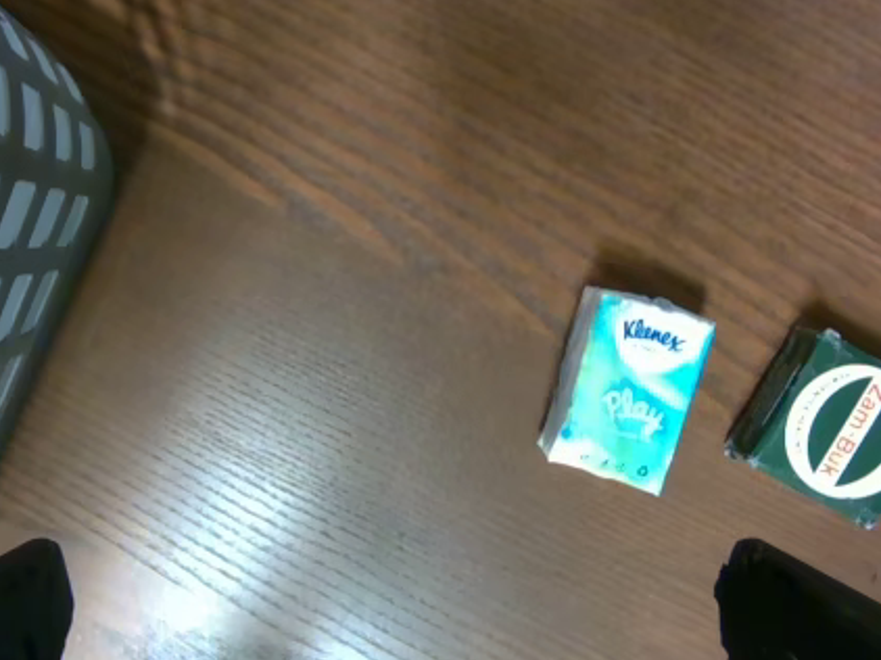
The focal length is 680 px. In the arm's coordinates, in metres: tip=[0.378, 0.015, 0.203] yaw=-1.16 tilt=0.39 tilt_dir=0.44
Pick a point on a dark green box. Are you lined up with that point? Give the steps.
Dark green box: pixel (838, 422)
Where the gripper would land: (389, 381)
Offset right in the picture ≈ 0.185 m
Offset up in the picture ≈ -0.009 m
Picture right, in the arm's axes = (cos(yaw), sin(yaw)) = (cos(-1.16), sin(-1.16)) = (0.399, -0.917)
Picture up, in the arm's axes = (-sin(yaw), cos(yaw)) = (0.917, 0.399)
Move = offset right × picture right + offset up × picture up = 0.185 × (0.399, -0.917) + (-0.009) × (0.917, 0.399) = (0.066, -0.173) m
Target = tip + move = (0.378, 0.015) + (0.066, -0.173) = (0.444, -0.158) m
Length of the move = √(0.066² + (-0.173)²) = 0.185 m
Lined up (within 0.02 m)? 0.185 ≥ 0.02, so no
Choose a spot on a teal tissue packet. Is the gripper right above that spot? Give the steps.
Teal tissue packet: pixel (639, 341)
Where the gripper would land: (389, 381)
Offset right in the picture ≈ 0.100 m
Offset up in the picture ≈ 0.023 m
Picture right, in the arm's axes = (cos(yaw), sin(yaw)) = (cos(-1.16), sin(-1.16)) = (0.399, -0.917)
Picture up, in the arm's axes = (-sin(yaw), cos(yaw)) = (0.917, 0.399)
Move = offset right × picture right + offset up × picture up = 0.100 × (0.399, -0.917) + 0.023 × (0.917, 0.399) = (0.061, -0.083) m
Target = tip + move = (0.378, 0.015) + (0.061, -0.083) = (0.439, -0.068) m
Length of the move = √(0.061² + (-0.083)²) = 0.103 m
Lined up (within 0.02 m)? 0.103 ≥ 0.02, so no
